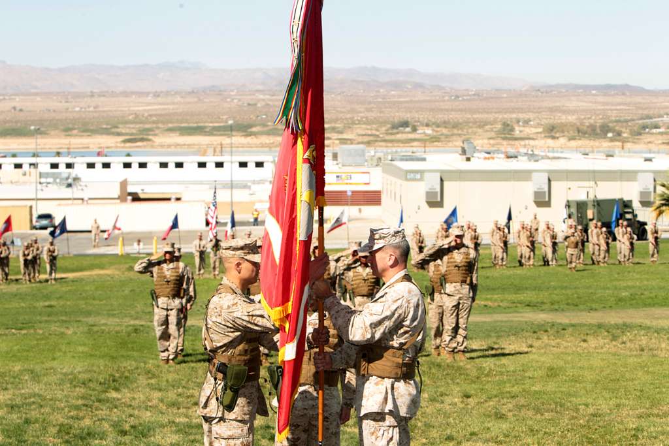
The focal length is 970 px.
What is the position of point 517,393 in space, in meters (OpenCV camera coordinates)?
(2.67, 2.49, 14.23)

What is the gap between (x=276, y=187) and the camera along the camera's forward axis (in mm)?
8102

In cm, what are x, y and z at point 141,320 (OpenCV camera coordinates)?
(-496, 250, 2497)

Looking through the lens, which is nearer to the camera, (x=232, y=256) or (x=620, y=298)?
(x=232, y=256)

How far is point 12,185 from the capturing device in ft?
254

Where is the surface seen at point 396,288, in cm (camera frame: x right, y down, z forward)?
(53, 56, 830)

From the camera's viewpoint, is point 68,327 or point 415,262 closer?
point 415,262

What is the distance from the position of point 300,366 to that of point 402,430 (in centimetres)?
122

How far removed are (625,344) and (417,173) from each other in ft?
134

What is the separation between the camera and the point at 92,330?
21.8 meters

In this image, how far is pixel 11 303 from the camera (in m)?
30.4

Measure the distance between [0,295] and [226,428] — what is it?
86.6ft

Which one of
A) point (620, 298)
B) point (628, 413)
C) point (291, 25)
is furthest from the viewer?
point (620, 298)

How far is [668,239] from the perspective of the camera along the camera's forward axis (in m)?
52.4

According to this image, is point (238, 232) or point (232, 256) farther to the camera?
point (238, 232)

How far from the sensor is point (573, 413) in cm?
1275

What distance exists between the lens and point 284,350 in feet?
25.7

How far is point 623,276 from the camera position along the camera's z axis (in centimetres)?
3356

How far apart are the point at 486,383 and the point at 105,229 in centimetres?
5730

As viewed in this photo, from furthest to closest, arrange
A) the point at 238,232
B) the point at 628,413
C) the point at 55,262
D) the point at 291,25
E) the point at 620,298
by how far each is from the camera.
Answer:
the point at 238,232, the point at 55,262, the point at 620,298, the point at 628,413, the point at 291,25

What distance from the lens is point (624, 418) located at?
12.2m

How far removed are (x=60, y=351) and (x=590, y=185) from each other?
1792 inches

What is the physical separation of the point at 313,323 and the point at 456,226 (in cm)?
1127
